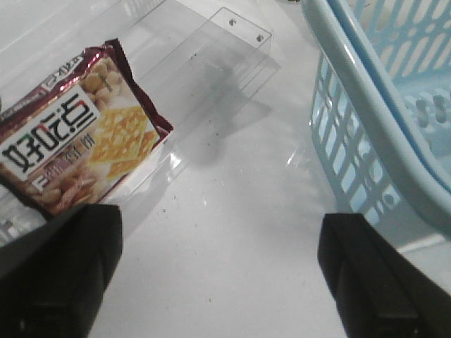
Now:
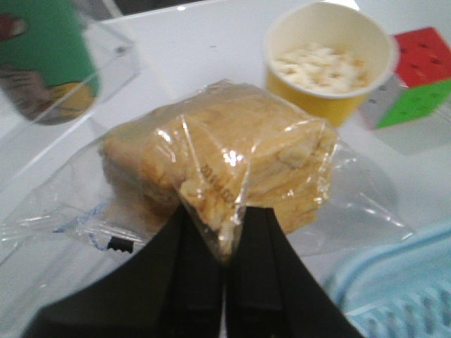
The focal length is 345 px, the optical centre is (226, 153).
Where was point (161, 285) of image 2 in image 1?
on the gripper
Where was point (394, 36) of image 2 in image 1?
out of view
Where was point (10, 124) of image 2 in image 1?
out of view
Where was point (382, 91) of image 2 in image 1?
out of view
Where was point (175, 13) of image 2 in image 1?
out of view
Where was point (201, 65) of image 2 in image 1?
out of view
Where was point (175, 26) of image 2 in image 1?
out of view
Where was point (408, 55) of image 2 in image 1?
out of view
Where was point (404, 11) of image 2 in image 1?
out of view
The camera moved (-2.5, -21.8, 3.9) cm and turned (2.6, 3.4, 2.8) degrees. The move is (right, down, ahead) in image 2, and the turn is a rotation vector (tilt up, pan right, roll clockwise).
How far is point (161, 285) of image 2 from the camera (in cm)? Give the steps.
Match in image 1: it moves with the camera, so can't triangulate
Estimated depth ≈ 7.1 cm
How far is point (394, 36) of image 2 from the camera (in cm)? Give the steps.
Match in image 1: out of view, so can't triangulate
Estimated depth ≈ 44.5 cm
